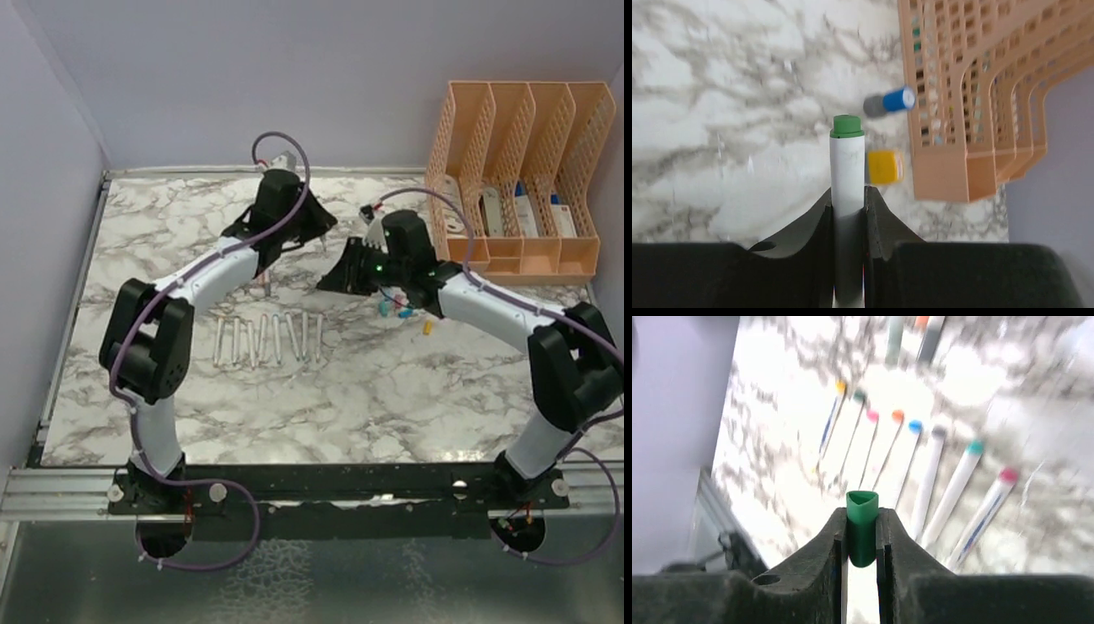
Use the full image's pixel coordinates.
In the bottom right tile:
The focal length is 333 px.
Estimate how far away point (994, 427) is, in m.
0.25
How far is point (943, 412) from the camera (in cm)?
27.9
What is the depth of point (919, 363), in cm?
29.2
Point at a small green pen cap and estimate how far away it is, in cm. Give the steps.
Position in the image: (862, 522)
Edges: (862, 490), (862, 567)
Apparent size = 567 - 490 = 77 px
True size ≈ 3.1 cm
Distance = focal length · true size / apparent size = 333 · 3.1 / 77 = 13.4 cm
